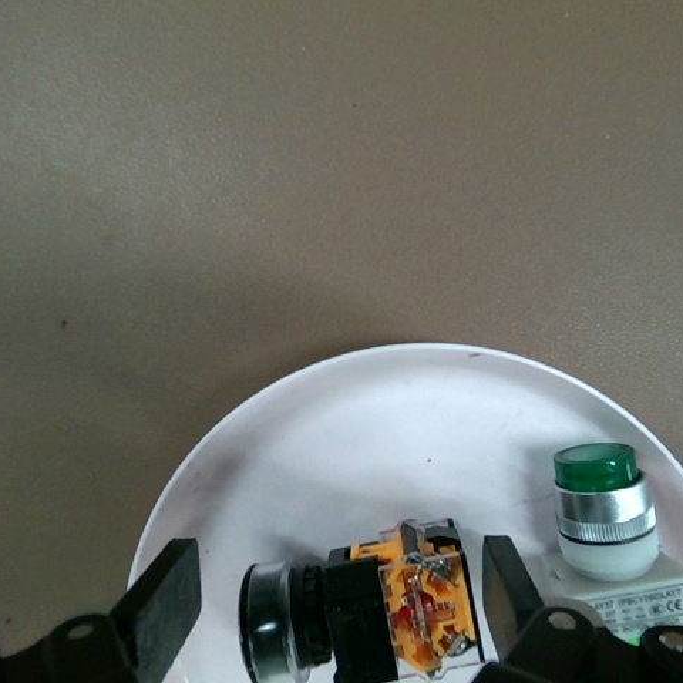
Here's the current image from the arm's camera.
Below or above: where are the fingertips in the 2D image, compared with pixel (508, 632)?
above
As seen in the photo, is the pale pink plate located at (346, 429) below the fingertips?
no
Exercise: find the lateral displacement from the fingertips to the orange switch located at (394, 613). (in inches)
right by 0.6 inches
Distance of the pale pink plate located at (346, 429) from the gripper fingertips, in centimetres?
approx. 3.9 centimetres
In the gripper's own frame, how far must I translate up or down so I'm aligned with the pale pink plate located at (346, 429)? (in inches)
up by 1.4 inches
